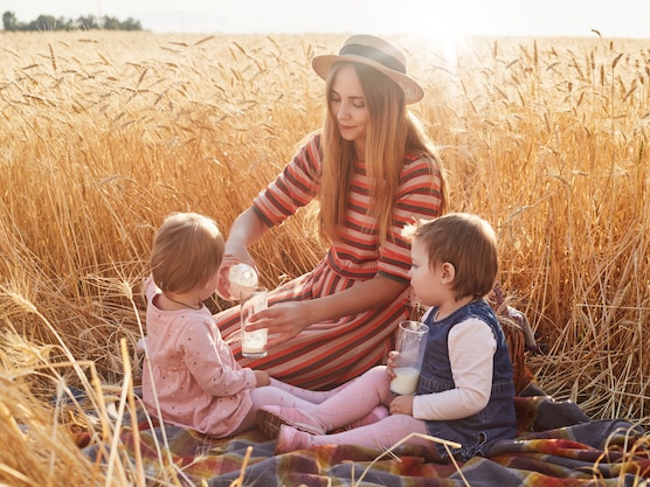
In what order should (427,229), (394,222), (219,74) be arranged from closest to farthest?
(427,229), (394,222), (219,74)

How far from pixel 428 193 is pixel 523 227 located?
1.83 feet

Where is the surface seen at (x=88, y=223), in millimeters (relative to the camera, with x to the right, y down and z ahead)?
(-946, -79, 3365)

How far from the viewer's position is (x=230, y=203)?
3.53 metres

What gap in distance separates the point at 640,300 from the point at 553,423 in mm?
527

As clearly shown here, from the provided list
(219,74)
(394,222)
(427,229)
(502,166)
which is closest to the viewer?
(427,229)

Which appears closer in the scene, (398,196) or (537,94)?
(398,196)

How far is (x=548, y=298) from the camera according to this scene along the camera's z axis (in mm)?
3034

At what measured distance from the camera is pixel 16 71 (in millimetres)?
3507

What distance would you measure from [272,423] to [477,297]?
2.19ft

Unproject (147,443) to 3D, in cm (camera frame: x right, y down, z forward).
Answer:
(-49, 55, 232)

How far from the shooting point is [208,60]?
4.56 metres

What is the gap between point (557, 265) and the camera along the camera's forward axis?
2919mm

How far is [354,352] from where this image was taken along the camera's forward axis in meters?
2.76

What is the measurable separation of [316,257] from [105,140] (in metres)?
1.02

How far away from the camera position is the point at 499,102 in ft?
11.6

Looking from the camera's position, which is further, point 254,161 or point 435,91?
point 435,91

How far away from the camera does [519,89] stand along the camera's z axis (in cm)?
338

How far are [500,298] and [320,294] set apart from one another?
633mm

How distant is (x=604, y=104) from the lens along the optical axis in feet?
10.4

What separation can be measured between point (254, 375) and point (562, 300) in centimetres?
119

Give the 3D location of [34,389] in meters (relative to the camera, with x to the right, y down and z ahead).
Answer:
(-0.97, 0.49, 2.81)

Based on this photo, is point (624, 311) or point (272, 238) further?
point (272, 238)
